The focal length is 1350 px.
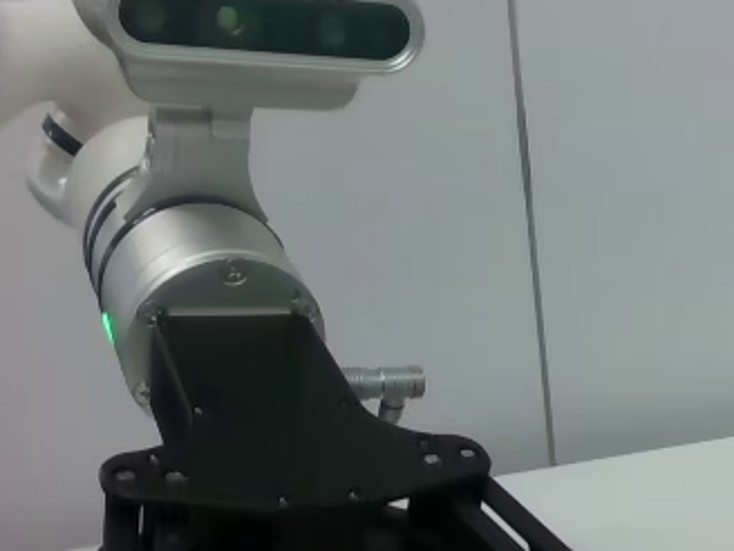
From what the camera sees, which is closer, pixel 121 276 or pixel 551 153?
pixel 121 276

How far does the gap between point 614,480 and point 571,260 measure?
0.455ft

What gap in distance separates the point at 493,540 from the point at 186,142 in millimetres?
172

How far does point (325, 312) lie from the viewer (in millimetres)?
803

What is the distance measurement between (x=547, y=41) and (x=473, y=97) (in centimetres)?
5.4

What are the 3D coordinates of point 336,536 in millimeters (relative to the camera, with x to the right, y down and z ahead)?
(-7, 65, 337)

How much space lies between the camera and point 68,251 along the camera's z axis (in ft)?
2.527

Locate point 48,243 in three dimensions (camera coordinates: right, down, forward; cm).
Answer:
(-17.4, -1.8, 77.2)

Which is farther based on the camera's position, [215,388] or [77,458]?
[77,458]

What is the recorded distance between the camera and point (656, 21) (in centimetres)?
79.0

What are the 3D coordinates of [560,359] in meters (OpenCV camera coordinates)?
(0.119, 0.052, 0.826)

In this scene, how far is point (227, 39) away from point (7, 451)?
46.9 cm

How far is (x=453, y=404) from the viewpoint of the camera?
0.823 meters

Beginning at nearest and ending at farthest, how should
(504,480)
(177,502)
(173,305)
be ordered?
(177,502), (173,305), (504,480)

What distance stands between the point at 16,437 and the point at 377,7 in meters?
0.474

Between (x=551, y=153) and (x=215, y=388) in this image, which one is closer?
(x=215, y=388)

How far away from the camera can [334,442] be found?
13.94 inches

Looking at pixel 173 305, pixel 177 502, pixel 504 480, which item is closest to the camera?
pixel 177 502

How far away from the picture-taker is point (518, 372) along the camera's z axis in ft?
2.705

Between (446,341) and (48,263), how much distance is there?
0.231 m

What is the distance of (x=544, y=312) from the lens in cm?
81.9

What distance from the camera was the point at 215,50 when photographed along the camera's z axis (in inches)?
15.06

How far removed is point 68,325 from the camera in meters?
0.782
